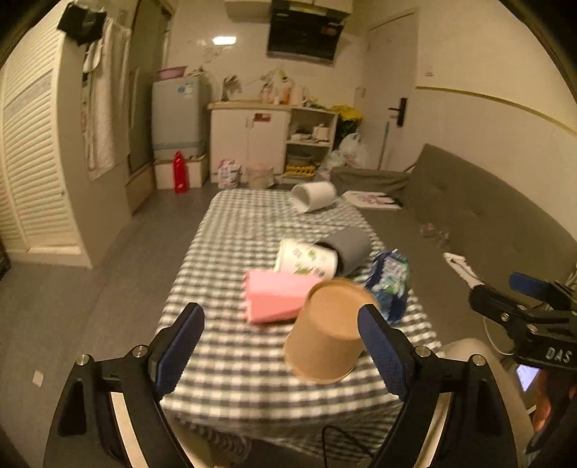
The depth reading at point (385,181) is 50.6 in.
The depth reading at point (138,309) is 31.9 in.
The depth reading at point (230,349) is 9.2 in.
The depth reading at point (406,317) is 11.3 in.
